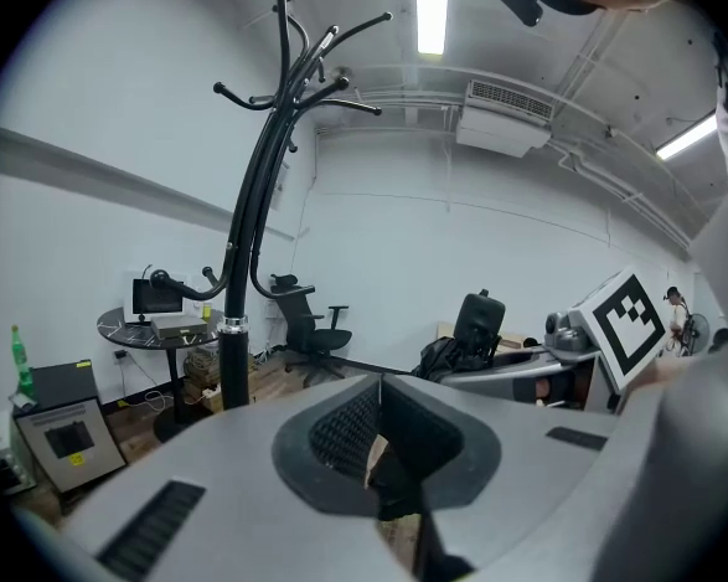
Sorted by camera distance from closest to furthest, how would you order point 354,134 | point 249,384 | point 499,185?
point 249,384, point 499,185, point 354,134

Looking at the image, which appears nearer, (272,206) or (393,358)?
(272,206)

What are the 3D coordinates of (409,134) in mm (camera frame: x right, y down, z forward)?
(579, -2050, 1964)

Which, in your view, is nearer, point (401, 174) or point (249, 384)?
point (249, 384)

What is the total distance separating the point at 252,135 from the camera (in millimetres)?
1248

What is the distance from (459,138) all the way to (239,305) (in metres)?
2.62

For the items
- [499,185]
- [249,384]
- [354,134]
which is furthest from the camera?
[354,134]

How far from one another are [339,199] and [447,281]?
164.3 centimetres

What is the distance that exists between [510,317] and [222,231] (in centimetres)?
309.5

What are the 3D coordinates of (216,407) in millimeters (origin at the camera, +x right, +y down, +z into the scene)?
(-1084, 856, 1059)

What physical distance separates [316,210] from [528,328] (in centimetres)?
303.6

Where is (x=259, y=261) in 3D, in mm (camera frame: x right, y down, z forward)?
(-1099, -307, 1832)

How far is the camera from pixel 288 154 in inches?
70.32

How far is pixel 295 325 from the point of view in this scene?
1.76 metres

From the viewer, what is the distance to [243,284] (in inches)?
10.73

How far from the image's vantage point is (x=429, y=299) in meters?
2.02

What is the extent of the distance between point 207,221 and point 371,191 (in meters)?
1.75

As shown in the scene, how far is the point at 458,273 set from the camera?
1.95 m

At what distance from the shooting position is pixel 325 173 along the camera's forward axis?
2231 mm

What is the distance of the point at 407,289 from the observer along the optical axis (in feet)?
6.78

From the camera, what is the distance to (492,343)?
0.477 ft

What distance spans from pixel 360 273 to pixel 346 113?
2.08 m
